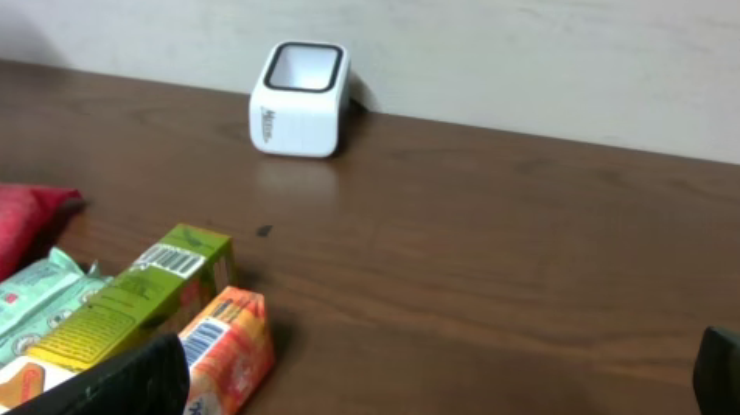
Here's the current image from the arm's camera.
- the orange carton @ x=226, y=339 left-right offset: Left by 3.9 in.
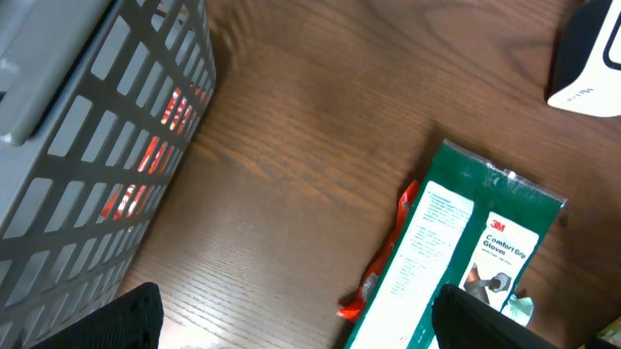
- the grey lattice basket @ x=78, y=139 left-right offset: Left by 3.6 in.
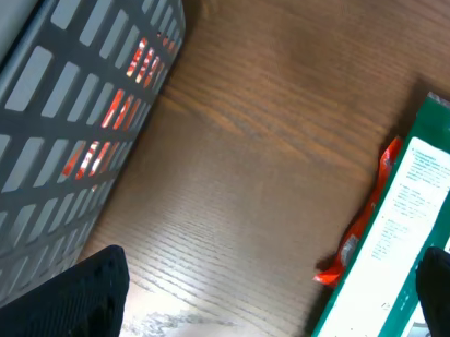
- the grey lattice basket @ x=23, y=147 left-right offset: Left by 4.1 in.
